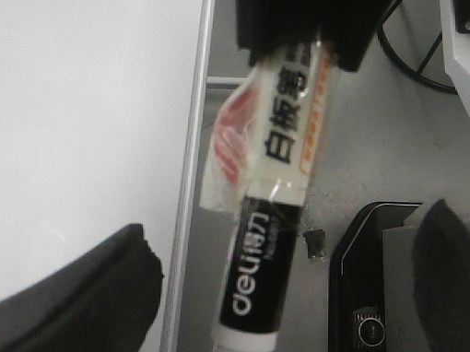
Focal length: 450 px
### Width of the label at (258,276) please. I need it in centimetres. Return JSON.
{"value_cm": 1.3}

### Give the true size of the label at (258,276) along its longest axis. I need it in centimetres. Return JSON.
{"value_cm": 2.8}

